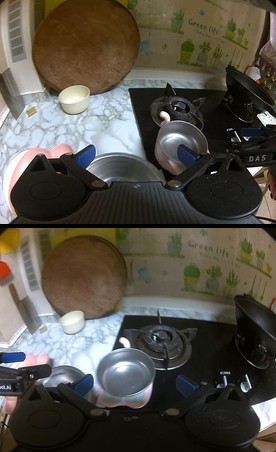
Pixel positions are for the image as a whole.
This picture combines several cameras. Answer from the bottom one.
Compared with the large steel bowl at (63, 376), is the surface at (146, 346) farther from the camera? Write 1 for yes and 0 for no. 1
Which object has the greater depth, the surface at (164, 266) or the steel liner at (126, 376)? the surface at (164, 266)
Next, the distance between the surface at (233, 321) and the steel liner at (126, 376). 63.5 cm
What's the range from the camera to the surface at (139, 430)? 4.5 cm
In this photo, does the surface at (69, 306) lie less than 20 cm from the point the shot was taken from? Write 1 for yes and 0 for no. 0
